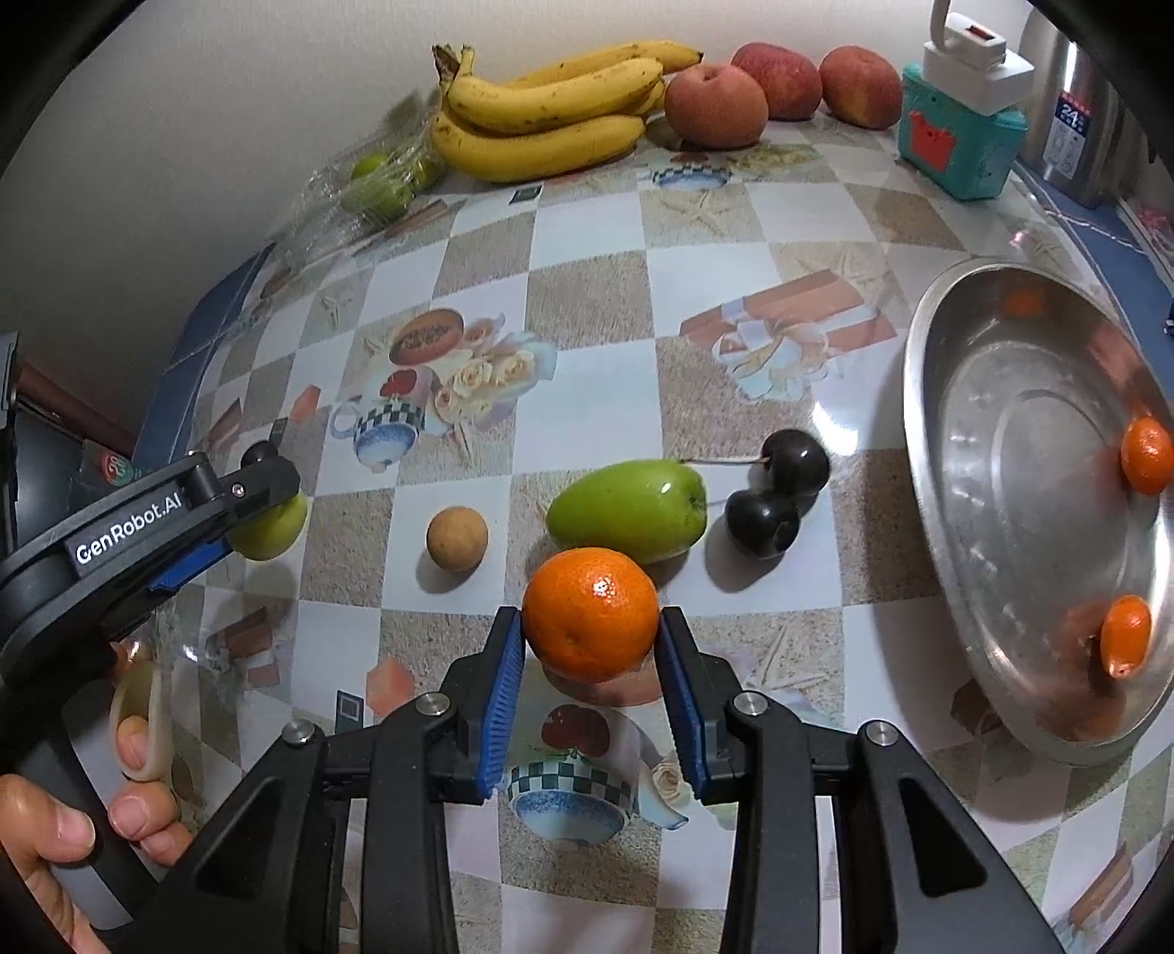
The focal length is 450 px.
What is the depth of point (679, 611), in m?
0.12
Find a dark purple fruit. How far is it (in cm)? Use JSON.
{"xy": [760, 518], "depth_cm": 14.1}
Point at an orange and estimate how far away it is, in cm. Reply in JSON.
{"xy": [588, 604], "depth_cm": 10.8}
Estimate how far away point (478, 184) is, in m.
0.29
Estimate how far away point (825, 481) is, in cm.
14.4
